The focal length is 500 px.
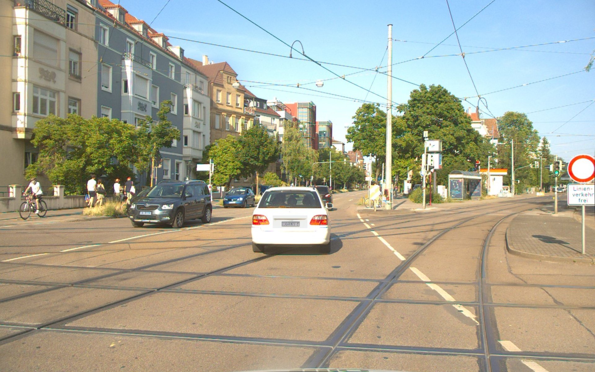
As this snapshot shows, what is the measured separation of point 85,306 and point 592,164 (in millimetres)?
10204

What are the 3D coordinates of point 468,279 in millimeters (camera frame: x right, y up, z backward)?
(2819, -1559, -8509)

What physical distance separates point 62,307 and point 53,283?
1893mm

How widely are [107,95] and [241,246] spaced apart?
32194 mm

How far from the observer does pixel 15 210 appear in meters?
24.1

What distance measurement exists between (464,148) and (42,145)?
46.1 meters

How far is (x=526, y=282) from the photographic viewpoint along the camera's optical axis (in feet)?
27.6

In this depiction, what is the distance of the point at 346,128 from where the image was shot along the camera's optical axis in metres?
58.2

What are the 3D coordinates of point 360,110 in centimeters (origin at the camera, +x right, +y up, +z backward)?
(651, 774, -5643)

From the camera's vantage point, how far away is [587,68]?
3418cm

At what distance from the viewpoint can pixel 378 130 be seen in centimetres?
5815

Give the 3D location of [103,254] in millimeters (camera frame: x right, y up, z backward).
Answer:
(-4400, -1499, -11079)

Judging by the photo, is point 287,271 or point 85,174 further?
point 85,174

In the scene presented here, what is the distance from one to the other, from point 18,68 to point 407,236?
26.6 meters

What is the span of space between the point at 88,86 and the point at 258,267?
110 ft

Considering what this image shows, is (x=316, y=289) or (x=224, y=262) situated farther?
(x=224, y=262)

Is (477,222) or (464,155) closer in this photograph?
(477,222)

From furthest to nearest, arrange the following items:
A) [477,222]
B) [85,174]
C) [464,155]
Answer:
[464,155] → [85,174] → [477,222]

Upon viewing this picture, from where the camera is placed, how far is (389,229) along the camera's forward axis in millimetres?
18806

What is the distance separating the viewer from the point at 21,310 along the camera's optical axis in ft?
19.9

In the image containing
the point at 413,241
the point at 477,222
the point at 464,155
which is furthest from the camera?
the point at 464,155

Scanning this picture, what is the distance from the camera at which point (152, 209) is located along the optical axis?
17779mm

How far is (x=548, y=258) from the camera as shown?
34.6 feet
